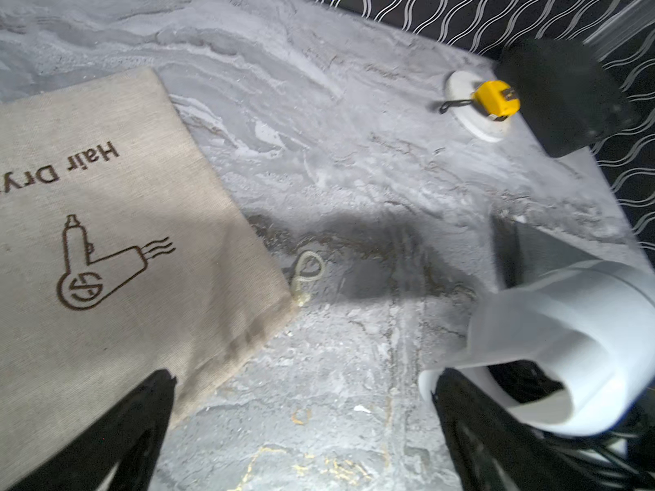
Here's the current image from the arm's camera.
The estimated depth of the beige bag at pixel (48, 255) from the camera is 17 centimetres.
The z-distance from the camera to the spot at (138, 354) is 18 centimetres.
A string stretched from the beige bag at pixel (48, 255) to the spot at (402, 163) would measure 34 centimetres.
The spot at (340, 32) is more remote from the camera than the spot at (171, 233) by 17 centimetres.
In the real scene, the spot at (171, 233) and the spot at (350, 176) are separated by 18 centimetres, point to point.
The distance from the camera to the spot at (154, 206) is 21 centimetres.
